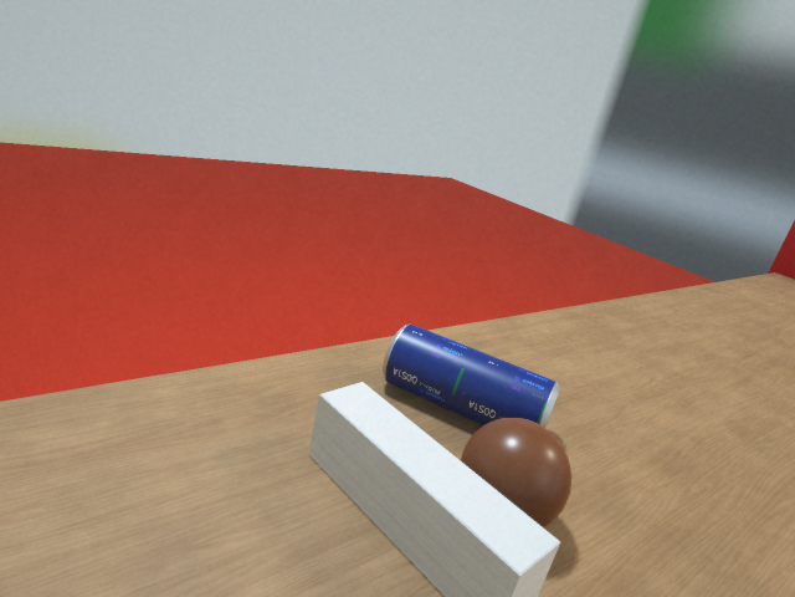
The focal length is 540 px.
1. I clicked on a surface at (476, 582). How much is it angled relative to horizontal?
90 degrees
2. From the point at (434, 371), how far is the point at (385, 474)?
13.0 centimeters
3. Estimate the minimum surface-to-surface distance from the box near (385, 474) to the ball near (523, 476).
0.6 centimeters
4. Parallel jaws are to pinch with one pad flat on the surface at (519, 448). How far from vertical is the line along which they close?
30 degrees
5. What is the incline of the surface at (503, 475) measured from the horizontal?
62 degrees
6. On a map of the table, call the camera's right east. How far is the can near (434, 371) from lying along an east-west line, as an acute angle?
26 degrees
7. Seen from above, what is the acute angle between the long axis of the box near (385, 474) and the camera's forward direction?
47 degrees
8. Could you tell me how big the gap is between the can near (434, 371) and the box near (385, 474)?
6.8 centimeters
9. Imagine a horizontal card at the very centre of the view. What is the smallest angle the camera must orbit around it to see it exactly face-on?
68 degrees
